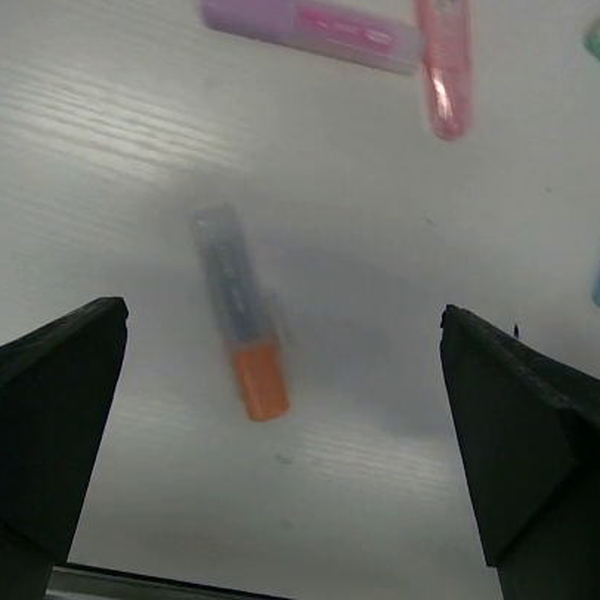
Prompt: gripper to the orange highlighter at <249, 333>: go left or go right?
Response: Left

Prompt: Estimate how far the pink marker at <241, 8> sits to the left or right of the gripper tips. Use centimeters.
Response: 2.6 cm to the left

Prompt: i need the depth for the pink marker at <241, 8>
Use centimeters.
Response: 28.4 cm

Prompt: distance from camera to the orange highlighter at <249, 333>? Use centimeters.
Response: 30.7 cm

